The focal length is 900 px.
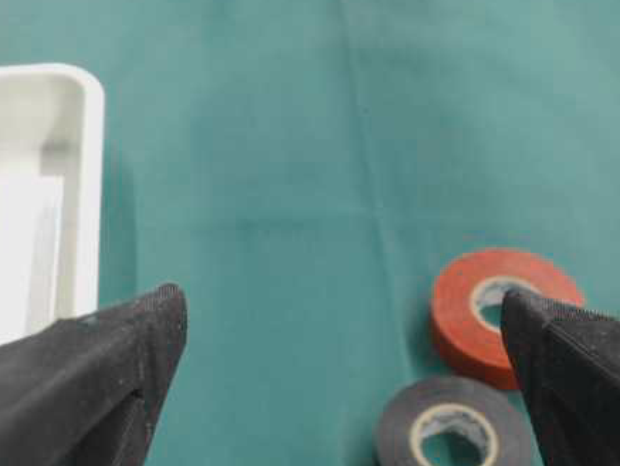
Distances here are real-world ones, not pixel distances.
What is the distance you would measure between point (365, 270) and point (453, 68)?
0.605 feet

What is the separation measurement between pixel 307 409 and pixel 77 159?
189 millimetres

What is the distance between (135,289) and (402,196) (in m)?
0.156

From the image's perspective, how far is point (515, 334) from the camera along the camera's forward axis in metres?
0.158

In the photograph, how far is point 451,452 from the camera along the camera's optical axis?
394 millimetres

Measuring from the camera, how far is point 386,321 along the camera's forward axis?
0.445 metres

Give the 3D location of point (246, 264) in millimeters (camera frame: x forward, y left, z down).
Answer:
(470, 33, 17)

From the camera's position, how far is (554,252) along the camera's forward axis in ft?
1.570

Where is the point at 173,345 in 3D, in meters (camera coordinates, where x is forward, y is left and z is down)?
(0.158, 0.024, 0.020)

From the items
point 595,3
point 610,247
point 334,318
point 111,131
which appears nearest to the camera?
point 334,318

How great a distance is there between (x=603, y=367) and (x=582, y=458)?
23mm

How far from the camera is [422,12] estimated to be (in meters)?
0.631

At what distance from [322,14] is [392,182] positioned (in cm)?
16.9

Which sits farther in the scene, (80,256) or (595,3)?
(595,3)

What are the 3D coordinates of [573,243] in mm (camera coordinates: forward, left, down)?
(483, -142, 6)

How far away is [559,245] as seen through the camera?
0.482 metres

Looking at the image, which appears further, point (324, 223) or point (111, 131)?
point (111, 131)

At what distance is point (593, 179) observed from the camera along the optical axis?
1.698 ft

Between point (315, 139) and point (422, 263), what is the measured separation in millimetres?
111

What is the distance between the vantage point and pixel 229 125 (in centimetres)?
54.6

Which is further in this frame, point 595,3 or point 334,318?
point 595,3

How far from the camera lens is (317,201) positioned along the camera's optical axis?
1.648 feet

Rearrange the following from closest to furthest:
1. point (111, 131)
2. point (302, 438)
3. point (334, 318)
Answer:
point (302, 438)
point (334, 318)
point (111, 131)
